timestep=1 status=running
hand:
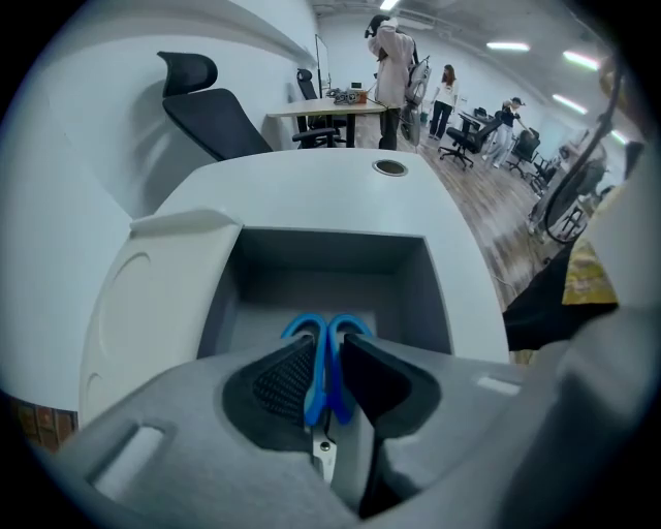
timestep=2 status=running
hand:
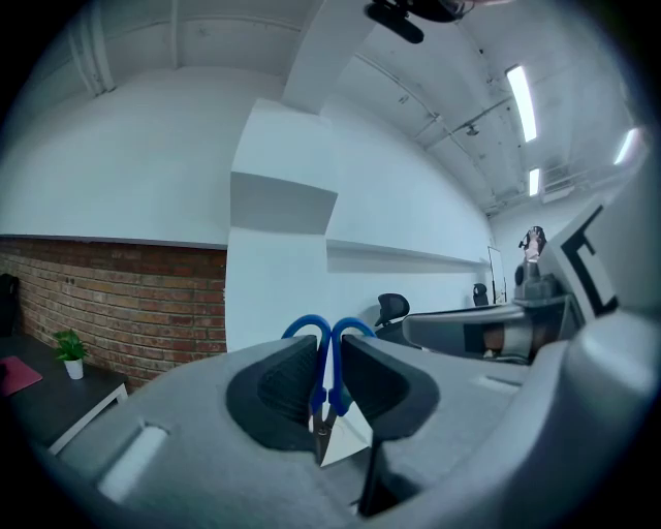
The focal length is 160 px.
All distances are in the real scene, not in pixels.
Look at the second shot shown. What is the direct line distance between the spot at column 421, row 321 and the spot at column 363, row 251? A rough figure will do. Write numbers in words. Nine hundred twenty-nine millimetres
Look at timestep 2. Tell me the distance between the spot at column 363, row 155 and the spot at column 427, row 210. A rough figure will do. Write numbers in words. Eight hundred four millimetres
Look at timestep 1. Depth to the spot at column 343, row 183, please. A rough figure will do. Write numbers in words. Two hundred twenty-five millimetres
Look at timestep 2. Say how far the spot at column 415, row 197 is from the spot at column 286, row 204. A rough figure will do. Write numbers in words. One thousand two hundred thirty-two millimetres
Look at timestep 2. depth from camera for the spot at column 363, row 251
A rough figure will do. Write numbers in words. One thousand twenty-two millimetres
